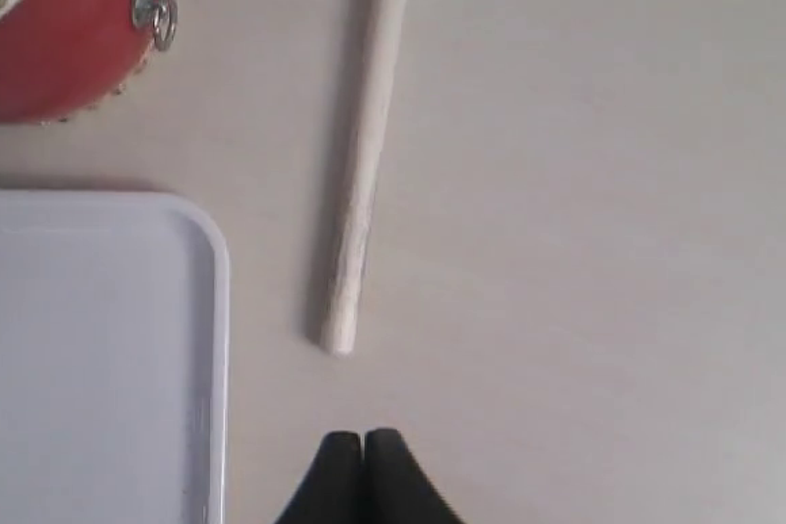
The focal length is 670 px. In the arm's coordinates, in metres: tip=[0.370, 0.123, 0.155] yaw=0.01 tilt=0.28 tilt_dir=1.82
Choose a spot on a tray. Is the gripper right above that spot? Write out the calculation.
Tray: pixel (75, 308)
Spot straight below the gripper: (376, 340)
Offset right in the picture ~ -0.134 m
Offset up in the picture ~ 0.011 m
Picture right, in the arm's axes = (cos(yaw), sin(yaw)) = (cos(0.01), sin(0.01)) = (1.000, 0.010)
Picture up, in the arm's axes = (-sin(yaw), cos(yaw)) = (-0.010, 1.000)
Move = offset right * picture right + offset up * picture up = -0.134 * (1.000, 0.010) + 0.011 * (-0.010, 1.000) = (-0.134, 0.010) m
New position = tip + move = (0.370, 0.123) + (-0.134, 0.010) = (0.236, 0.133) m
Distance to move = sqrt((-0.134)**2 + 0.010**2) = 0.134 m
Lined up (within 0.02 m)? 0.134 >= 0.02, so no
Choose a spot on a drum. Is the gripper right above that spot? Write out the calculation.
Drum: pixel (3, 58)
Spot straight below the gripper: (376, 340)
Offset right in the picture ~ -0.123 m
Offset up in the picture ~ 0.101 m
Picture right, in the arm's axes = (cos(yaw), sin(yaw)) = (cos(0.01), sin(0.01)) = (1.000, 0.010)
Picture up, in the arm's axes = (-sin(yaw), cos(yaw)) = (-0.010, 1.000)
Move = offset right * picture right + offset up * picture up = -0.123 * (1.000, 0.010) + 0.101 * (-0.010, 1.000) = (-0.124, 0.100) m
New position = tip + move = (0.370, 0.123) + (-0.124, 0.100) = (0.246, 0.223) m
Distance to move = sqrt((-0.124)**2 + 0.100**2) = 0.159 m
Lined up (within 0.02 m)? 0.159 >= 0.02, so no
